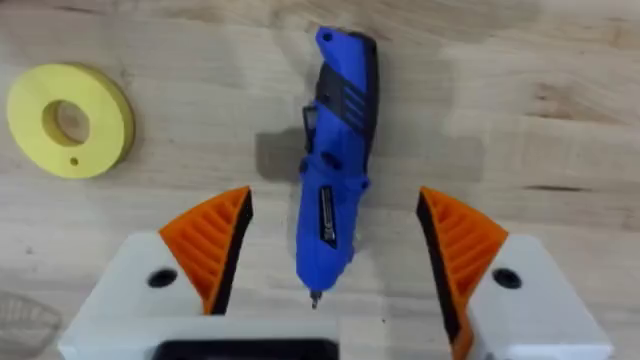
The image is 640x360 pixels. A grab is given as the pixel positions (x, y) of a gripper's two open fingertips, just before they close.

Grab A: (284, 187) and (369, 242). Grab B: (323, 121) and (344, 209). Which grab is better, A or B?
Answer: A

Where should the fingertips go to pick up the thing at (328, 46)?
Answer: [[287, 163], [381, 170]]

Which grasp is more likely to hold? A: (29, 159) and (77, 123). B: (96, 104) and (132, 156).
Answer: A

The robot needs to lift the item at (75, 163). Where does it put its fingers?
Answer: [[0, 115], [85, 118]]

